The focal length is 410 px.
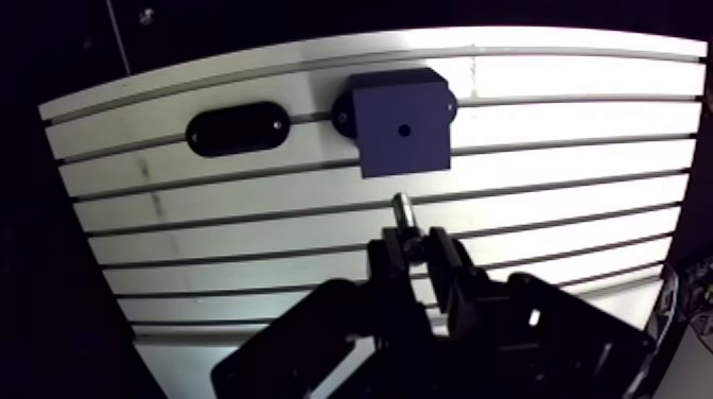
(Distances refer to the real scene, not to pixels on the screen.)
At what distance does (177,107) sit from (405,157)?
0.227 meters

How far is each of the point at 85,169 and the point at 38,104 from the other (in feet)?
0.328

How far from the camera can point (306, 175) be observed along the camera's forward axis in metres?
0.407

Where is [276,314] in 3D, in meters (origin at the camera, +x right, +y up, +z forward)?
(-0.081, -0.140, 0.496)

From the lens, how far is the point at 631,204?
42.1 centimetres

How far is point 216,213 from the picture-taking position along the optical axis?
1.405 ft

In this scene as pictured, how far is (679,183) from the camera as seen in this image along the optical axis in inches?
15.99

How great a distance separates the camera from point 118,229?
1.452ft

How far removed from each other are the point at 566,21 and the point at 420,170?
223mm

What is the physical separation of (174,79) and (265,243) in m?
0.202

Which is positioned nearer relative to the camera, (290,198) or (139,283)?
(290,198)

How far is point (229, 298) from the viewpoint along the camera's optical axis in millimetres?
485

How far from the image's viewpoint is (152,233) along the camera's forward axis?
1.447 feet

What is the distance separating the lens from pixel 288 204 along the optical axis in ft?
1.387

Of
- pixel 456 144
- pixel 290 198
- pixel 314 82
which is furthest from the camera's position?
pixel 290 198

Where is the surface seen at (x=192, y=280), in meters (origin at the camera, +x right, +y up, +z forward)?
(-0.183, -0.095, 0.473)

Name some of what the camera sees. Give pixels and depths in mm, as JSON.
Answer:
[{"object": "blue block", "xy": [401, 121], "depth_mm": 310}]

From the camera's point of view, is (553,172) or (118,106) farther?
(553,172)
